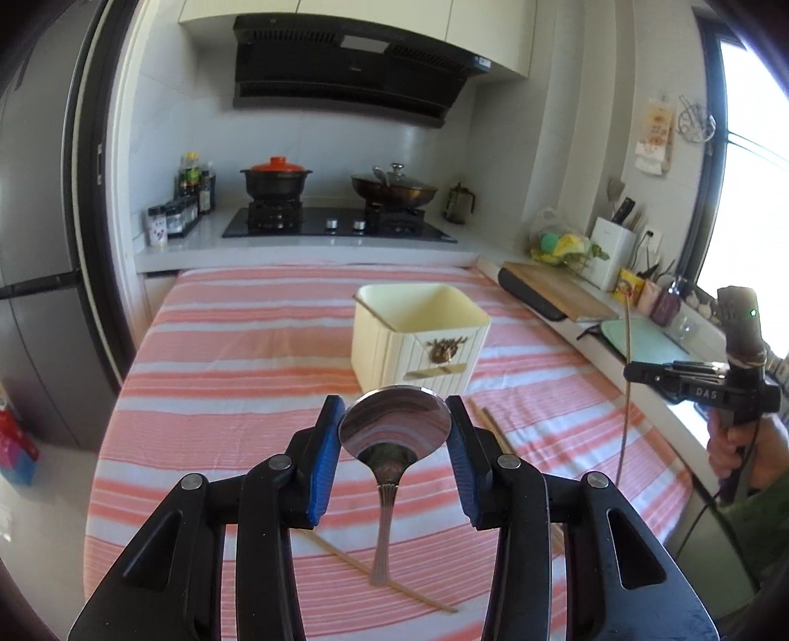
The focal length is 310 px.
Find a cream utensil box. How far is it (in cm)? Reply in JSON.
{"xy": [420, 335], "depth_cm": 34.5}
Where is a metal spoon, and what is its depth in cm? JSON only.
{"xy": [395, 426], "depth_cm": 11.8}
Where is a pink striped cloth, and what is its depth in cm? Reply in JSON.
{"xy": [242, 354], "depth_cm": 43.5}
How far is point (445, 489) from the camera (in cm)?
30.4
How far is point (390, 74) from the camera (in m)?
0.862
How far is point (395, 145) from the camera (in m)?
1.188
